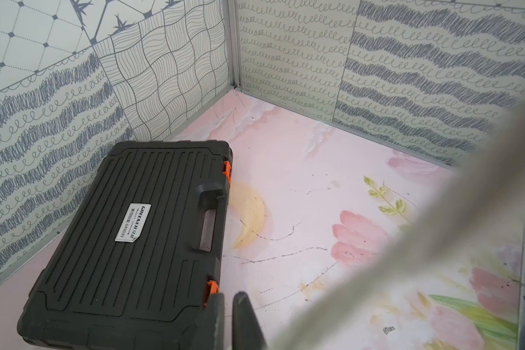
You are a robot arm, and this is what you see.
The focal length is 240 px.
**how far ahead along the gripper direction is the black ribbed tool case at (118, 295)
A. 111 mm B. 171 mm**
B

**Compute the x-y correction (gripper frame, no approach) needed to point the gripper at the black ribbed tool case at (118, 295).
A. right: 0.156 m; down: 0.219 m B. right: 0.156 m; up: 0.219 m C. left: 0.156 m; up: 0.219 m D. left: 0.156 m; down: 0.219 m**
D

